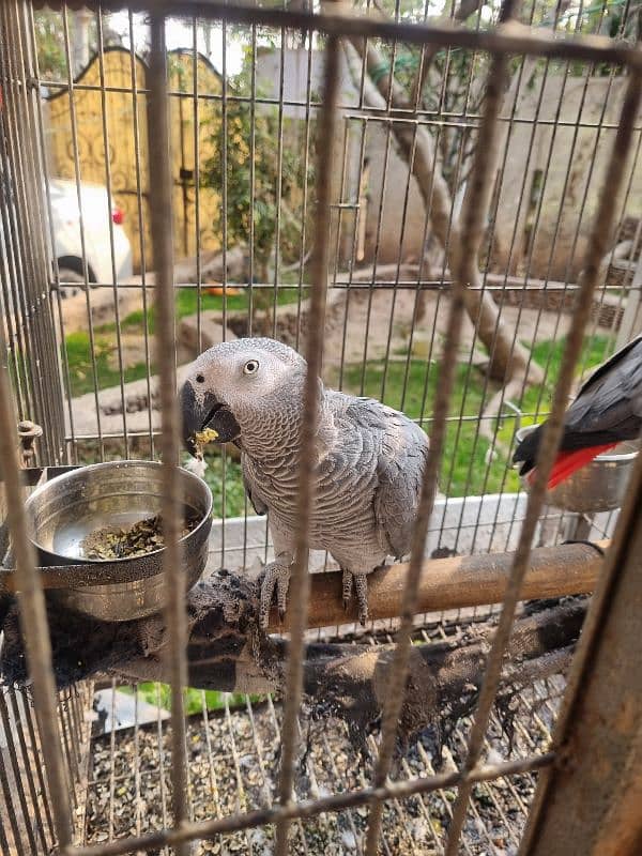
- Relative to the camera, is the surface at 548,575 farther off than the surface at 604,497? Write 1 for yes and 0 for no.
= 0
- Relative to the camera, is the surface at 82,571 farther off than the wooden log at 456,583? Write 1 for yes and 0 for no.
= 0
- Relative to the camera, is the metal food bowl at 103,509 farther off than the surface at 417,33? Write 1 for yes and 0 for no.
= 1
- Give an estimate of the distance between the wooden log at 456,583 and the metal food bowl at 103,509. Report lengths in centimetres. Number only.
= 26.4
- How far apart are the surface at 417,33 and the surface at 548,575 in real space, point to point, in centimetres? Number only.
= 43.8
